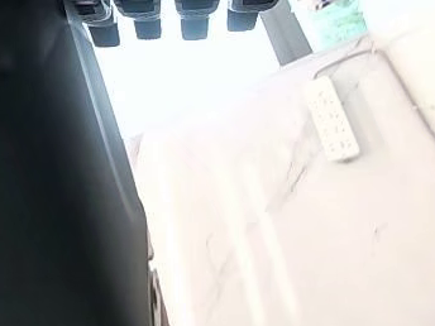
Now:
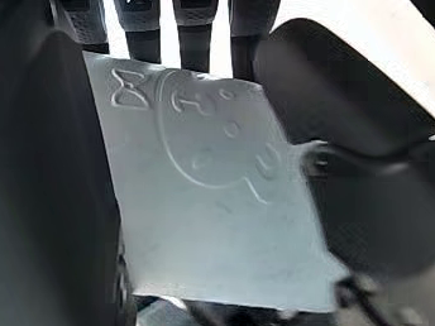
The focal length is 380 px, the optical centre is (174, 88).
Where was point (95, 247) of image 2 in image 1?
on the gripper
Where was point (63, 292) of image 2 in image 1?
on the gripper
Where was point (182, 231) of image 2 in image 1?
out of view
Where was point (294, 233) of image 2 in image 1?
out of view
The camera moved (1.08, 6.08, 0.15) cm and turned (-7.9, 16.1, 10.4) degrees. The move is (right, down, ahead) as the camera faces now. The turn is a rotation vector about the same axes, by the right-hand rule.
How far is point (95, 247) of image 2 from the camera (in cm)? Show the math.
In image 1: it moves with the camera, so can't triangulate
Depth by eye ≈ 6.4 cm
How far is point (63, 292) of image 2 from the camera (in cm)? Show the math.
In image 1: it moves with the camera, so can't triangulate
Depth by eye ≈ 5.8 cm
